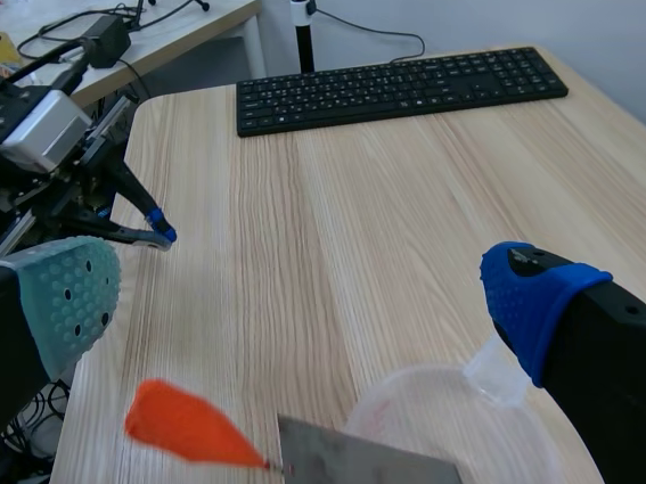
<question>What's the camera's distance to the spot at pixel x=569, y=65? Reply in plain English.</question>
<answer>646 mm, roughly.</answer>
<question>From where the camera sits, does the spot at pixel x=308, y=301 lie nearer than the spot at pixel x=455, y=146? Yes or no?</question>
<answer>yes</answer>
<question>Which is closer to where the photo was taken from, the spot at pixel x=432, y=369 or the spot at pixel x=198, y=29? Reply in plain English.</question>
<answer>Looks like the spot at pixel x=432, y=369.</answer>
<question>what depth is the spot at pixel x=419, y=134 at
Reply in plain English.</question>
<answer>Somewhere near 519 mm.</answer>
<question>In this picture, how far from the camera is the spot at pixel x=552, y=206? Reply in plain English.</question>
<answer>417 mm from the camera.</answer>
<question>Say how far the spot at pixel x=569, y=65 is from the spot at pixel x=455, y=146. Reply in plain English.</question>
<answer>About 307 mm, straight-line.</answer>
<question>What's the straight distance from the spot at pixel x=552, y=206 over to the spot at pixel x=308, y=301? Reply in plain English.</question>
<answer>They're about 251 mm apart.</answer>
